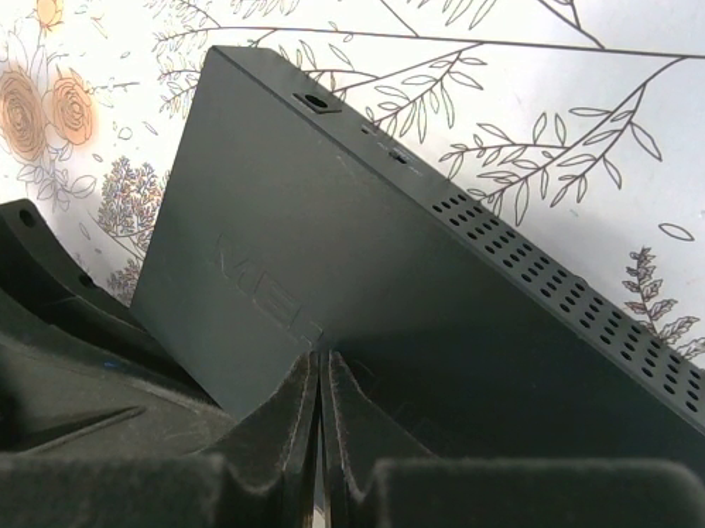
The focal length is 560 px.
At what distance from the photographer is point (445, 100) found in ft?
0.465

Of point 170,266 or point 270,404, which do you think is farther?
point 170,266

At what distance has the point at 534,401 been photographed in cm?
12.2

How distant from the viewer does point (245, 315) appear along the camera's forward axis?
164 mm

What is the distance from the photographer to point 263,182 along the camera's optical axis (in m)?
0.145

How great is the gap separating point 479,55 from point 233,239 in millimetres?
80

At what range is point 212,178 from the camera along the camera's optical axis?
0.155m

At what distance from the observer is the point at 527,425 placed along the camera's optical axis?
0.124 m

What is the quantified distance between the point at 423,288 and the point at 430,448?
43mm

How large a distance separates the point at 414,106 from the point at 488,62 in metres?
0.021

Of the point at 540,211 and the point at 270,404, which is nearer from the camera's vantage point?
the point at 270,404

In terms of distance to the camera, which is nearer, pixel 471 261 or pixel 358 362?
pixel 471 261

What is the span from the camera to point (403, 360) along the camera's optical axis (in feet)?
0.452

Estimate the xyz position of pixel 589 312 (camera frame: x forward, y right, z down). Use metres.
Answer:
(0.121, 0.051, 0.011)

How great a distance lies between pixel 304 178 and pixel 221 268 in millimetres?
43

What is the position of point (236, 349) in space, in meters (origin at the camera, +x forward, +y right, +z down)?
(0.170, -0.036, 0.027)

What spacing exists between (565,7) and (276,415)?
0.341 ft

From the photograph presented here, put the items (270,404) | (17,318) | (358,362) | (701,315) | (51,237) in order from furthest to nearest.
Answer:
(51,237) → (17,318) → (358,362) → (701,315) → (270,404)

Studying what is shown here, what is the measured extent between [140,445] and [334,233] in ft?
0.335

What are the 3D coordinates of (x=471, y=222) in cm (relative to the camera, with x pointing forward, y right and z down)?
(13.0, 2.7, -0.9)

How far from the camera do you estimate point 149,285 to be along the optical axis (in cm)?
18.5

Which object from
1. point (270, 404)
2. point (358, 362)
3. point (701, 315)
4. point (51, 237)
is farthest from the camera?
point (51, 237)

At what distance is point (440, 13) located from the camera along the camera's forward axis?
0.137 metres
